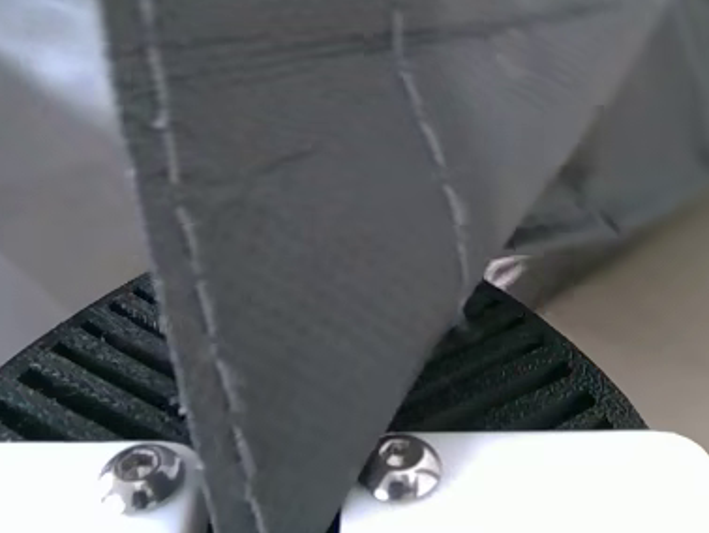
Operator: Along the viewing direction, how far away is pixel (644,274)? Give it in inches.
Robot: 14.6
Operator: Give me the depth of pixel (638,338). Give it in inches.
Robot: 13.9
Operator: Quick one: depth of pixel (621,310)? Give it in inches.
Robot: 14.3
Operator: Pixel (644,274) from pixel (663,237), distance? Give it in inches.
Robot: 0.9
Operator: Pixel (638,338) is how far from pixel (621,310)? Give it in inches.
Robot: 0.7
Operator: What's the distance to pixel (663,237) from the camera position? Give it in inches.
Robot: 14.8
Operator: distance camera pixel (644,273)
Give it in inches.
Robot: 14.6
